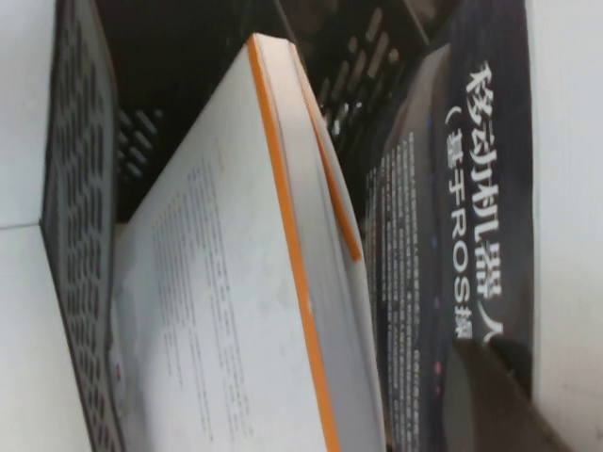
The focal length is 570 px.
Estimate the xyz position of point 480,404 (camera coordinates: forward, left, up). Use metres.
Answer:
(0.084, -0.027, -0.024)

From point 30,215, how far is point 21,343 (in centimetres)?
9.7

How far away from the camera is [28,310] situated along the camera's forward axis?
1.434 feet

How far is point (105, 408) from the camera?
0.341 m

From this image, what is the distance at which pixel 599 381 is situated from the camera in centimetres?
7.6

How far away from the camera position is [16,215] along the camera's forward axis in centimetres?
43.6

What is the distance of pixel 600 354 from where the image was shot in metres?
0.076

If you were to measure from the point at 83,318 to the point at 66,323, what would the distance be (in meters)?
0.079

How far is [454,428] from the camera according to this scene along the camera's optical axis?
3.98 inches

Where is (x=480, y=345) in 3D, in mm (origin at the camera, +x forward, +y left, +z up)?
(105, -34, -20)

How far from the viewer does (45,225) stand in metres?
0.427

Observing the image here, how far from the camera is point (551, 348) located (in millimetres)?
84

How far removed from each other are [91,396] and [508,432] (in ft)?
1.128

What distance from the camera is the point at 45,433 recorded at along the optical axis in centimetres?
40.6

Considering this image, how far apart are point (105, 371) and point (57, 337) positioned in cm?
13.1

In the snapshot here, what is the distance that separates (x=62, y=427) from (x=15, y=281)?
0.385 ft

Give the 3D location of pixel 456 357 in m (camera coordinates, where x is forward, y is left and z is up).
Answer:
(0.103, -0.028, -0.021)

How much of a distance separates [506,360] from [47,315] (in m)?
0.415
